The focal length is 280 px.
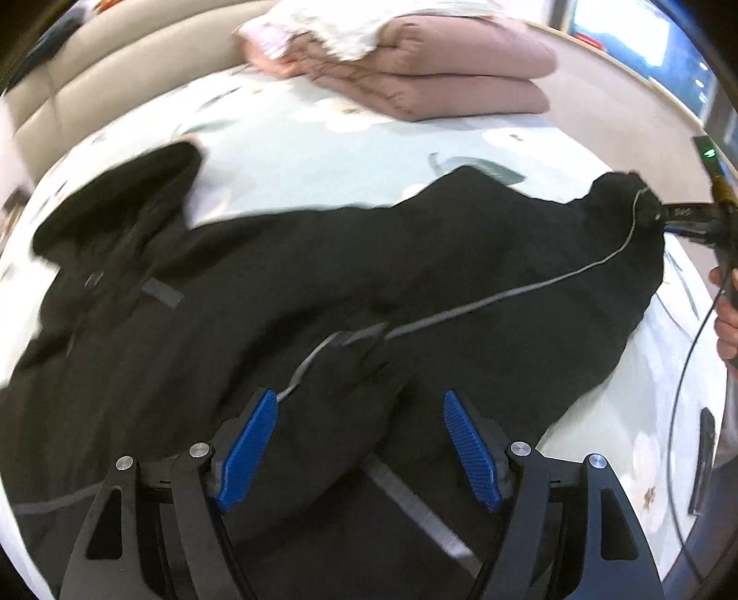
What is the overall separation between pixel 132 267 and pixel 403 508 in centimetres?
30.6

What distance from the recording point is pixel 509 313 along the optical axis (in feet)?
0.632

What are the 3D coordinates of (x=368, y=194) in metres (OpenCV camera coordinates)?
(0.003, -0.139, 0.309)

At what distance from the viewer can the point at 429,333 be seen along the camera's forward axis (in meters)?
0.187

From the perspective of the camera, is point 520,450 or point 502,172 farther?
point 502,172

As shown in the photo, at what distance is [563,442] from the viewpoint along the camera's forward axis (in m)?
0.177

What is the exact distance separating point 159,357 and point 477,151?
0.510 metres

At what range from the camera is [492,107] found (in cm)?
48.6

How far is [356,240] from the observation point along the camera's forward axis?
220 mm

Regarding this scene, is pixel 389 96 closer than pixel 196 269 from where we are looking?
No

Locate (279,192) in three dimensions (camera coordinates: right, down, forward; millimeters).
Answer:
(-102, -146, 308)

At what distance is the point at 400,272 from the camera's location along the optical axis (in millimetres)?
205

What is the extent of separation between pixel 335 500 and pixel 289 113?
1.997ft

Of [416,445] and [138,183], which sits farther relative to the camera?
[138,183]

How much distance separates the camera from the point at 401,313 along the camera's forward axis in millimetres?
195

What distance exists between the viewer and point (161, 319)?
19.5 centimetres

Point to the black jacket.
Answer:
(323, 286)

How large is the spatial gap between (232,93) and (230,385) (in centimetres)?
84.6
